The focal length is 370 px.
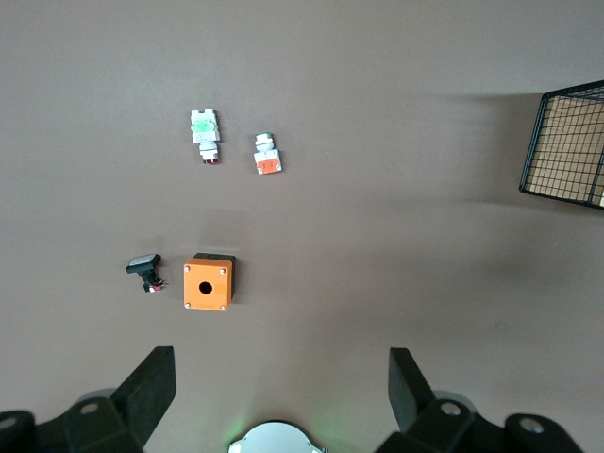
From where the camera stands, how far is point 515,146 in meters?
0.593

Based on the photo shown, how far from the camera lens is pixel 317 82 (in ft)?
1.888

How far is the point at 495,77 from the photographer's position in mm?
570

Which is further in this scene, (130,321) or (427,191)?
(130,321)

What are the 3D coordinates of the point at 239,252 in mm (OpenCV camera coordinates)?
(-115, 38, 640)

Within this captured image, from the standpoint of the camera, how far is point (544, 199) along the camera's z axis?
0.612 meters

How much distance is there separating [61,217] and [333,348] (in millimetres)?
536

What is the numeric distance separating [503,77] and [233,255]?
526 millimetres

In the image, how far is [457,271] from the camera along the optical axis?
643 mm

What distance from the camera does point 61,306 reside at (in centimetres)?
66.7

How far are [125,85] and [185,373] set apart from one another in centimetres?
52.2

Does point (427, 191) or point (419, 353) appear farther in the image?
point (419, 353)

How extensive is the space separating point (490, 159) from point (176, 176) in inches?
20.49

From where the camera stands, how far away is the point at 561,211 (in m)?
0.616

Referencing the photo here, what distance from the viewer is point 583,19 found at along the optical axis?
0.549 m

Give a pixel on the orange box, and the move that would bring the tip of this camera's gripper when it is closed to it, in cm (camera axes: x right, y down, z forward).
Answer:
(209, 281), offset (-14.5, 2.1, 42.8)

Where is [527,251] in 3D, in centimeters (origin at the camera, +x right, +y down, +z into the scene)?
(38.7, 3.7, 63.3)
